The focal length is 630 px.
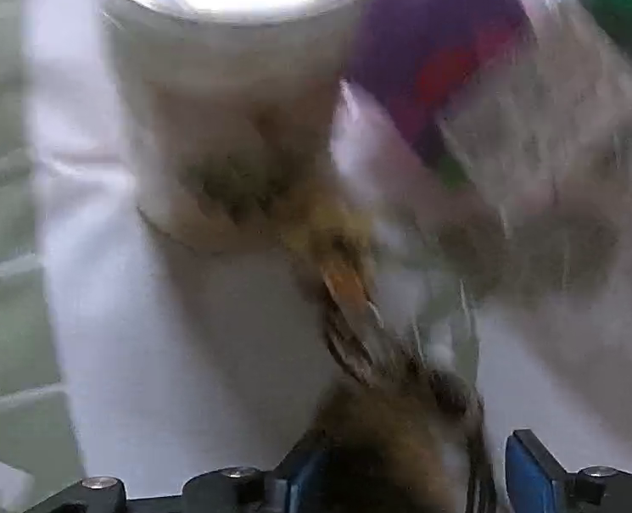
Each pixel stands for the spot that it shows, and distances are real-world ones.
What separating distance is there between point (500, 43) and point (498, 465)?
12.8 cm

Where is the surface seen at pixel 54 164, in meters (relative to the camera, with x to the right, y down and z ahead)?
(-0.093, -0.033, 0.210)

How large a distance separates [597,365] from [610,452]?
1.20 inches

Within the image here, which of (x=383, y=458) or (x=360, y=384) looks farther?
(x=360, y=384)

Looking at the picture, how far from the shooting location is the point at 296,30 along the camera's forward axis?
0.478 feet

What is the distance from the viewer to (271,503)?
0.097 metres

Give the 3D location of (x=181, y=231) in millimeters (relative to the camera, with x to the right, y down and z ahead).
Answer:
(-43, -8, 200)

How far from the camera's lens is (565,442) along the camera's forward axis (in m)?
0.177

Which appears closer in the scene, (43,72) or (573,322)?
(573,322)

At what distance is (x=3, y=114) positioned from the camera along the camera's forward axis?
8.64 inches

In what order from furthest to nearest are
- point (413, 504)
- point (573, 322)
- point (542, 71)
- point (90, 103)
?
point (90, 103)
point (573, 322)
point (542, 71)
point (413, 504)

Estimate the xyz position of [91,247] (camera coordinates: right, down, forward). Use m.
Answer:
(-0.073, -0.004, 0.196)

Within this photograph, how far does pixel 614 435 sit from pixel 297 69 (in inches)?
5.70

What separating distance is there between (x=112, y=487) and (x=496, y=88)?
6.18 inches

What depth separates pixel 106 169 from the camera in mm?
213

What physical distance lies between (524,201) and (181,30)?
0.114m

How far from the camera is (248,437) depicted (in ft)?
0.558

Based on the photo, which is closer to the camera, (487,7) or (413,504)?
(413,504)

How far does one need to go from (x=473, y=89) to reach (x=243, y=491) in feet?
0.476

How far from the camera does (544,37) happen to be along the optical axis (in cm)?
17.8

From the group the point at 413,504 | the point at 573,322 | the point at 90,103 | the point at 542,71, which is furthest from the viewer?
the point at 90,103

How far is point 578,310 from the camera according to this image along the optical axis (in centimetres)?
20.3

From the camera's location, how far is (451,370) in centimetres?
18.7
